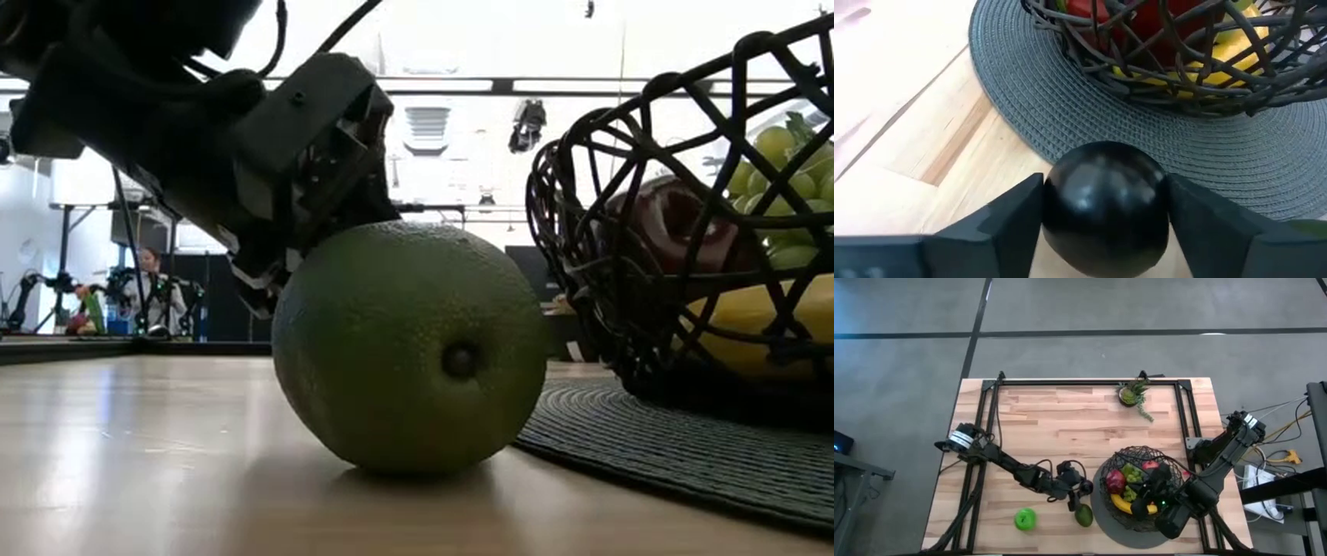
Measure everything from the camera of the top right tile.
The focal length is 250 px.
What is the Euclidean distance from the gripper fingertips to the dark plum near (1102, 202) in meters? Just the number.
0.018
